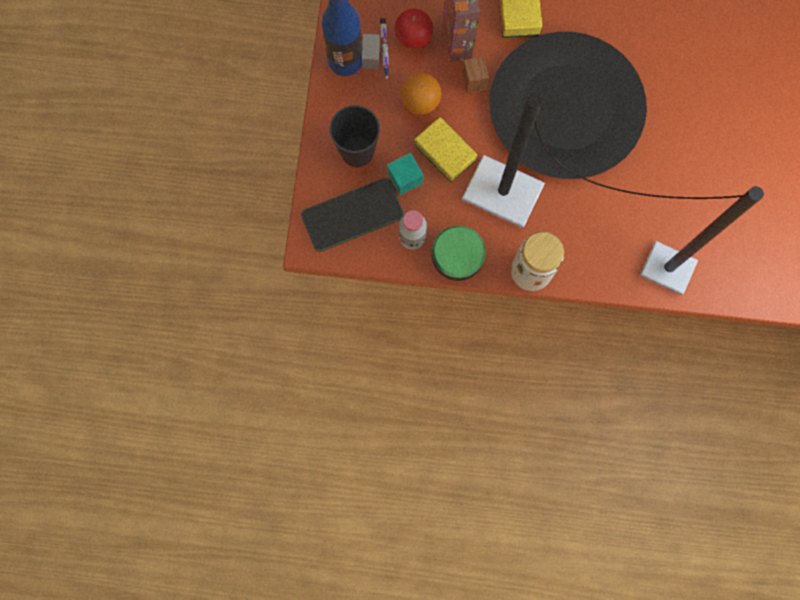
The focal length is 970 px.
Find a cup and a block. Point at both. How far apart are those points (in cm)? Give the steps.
Cup: pixel (355, 134), depth ~ 159.8 cm
Block: pixel (370, 51), depth ~ 160.0 cm
Offset across the image ~ 14.0 cm
Depth offset = 160.0 - 159.8 = 0.2 cm
Total distance = sqrt(offset across the image**2 + depth offset**2) = sqrt(14.0**2 + 0.2**2) = 14.0 cm
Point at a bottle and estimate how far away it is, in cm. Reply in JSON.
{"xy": [412, 230], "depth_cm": 148.3}
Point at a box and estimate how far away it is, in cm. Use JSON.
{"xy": [460, 27], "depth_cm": 152.0}
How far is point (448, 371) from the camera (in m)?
2.17
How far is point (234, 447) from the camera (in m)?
2.13
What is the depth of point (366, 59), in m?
1.60
